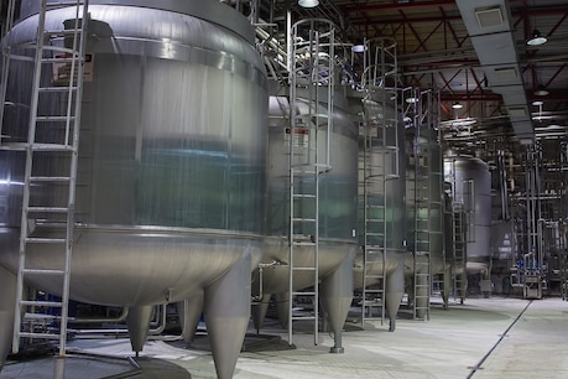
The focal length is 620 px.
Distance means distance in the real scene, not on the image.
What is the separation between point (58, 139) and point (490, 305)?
68.1ft

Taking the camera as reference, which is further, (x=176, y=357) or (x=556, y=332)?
(x=556, y=332)

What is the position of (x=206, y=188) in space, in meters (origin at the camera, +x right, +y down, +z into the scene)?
(-0.85, -0.01, 6.75)

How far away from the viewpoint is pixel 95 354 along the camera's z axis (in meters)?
9.27

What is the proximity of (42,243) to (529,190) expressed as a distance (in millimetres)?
25747

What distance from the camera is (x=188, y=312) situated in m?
10.9

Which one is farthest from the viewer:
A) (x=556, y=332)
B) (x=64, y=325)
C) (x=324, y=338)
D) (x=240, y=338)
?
(x=556, y=332)

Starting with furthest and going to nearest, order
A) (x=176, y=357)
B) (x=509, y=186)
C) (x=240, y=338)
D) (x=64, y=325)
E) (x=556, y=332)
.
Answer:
(x=509, y=186), (x=556, y=332), (x=176, y=357), (x=240, y=338), (x=64, y=325)

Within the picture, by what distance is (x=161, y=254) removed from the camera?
6349 mm

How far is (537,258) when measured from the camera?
95.7 ft

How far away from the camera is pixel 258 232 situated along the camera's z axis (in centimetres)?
759

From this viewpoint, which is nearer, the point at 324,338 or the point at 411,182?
the point at 324,338

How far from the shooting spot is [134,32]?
659 cm

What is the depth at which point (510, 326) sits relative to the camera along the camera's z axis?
16230 mm

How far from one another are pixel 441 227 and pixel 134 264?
1301 cm

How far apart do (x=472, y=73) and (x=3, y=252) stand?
69.1ft

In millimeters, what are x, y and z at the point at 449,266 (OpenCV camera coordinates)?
(5437, 2532, 20465)

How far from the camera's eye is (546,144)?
28.5 meters

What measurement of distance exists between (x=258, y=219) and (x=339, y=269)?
12.2ft

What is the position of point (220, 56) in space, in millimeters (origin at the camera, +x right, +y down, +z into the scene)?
(-721, -1519, 7032)

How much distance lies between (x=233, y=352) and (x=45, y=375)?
2.64 metres

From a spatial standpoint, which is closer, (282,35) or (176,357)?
(176,357)

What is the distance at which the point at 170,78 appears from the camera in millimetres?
6624
